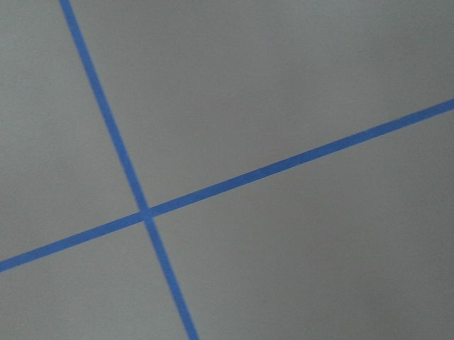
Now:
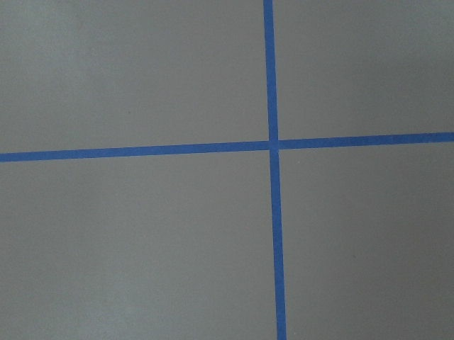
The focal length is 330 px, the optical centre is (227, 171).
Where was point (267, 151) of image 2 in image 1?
[142, 223]
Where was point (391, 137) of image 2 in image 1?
[260, 170]
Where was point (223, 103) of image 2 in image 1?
[80, 187]
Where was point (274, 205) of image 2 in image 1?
[166, 275]
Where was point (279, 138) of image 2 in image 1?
[150, 205]
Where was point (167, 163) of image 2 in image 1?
[42, 267]
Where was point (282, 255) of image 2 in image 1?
[191, 324]
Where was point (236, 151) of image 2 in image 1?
[110, 232]
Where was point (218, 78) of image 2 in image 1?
[67, 163]
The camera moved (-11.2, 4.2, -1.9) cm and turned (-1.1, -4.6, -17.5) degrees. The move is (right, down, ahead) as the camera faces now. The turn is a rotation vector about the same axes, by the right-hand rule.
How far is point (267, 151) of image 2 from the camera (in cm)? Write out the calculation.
In image 1: (142, 223)
Lens distortion: small
Corrected for the turn = (142, 223) rotated by (1.1, 4.6, 17.5) degrees = (159, 192)
Parallax in x = 159 − 267 = -108 px
Pixels from centre = 159 − 227 = -68 px
Depth = (focal length × move right − pixels from centre × move ahead) / parallax = (330 × (-11.2) − (-68) × (-1.9)) / (-108) = (-3696 − 129.2) / (-108) = -3825.2 / (-108) = 35.4 cm
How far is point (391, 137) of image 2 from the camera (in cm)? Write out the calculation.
In image 1: (260, 170)
Lens distortion: small
Corrected for the turn = (260, 170) rotated by (1.1, 4.6, 17.5) degrees = (286, 178)
Parallax in x = 286 − 391 = -105 px
Pixels from centre = 286 − 227 = 59 px
Depth = (focal length × move right − pixels from centre × move ahead) / parallax = (330 × (-11.2) − 59 × (-1.9)) / (-105) = (-3696 − (-112.1)) / (-105) = -3583.9 / (-105) = 34.1 cm
